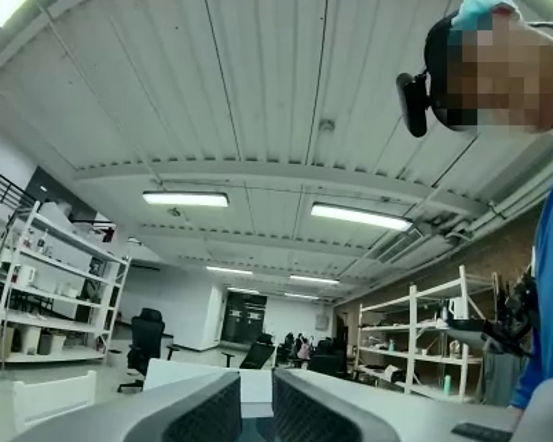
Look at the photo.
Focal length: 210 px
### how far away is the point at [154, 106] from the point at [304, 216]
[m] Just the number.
2.41

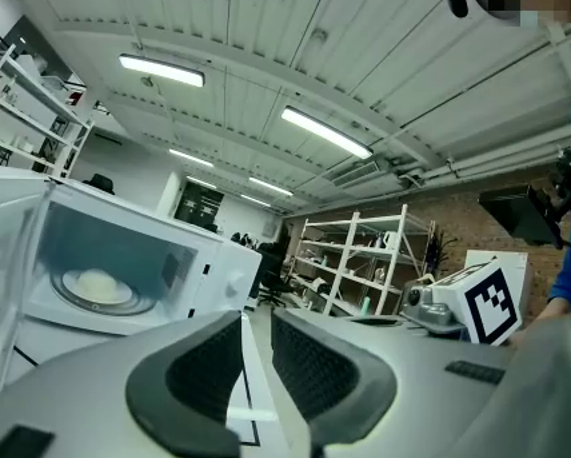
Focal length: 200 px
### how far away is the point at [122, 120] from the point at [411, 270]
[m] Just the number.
6.20

